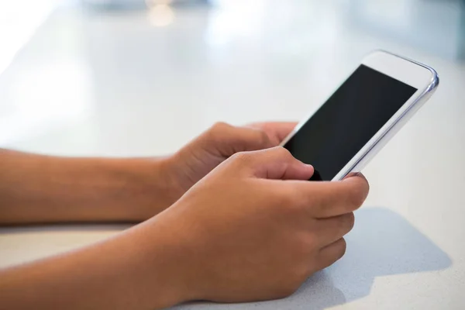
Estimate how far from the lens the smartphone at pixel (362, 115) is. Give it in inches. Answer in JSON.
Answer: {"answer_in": 17.8}
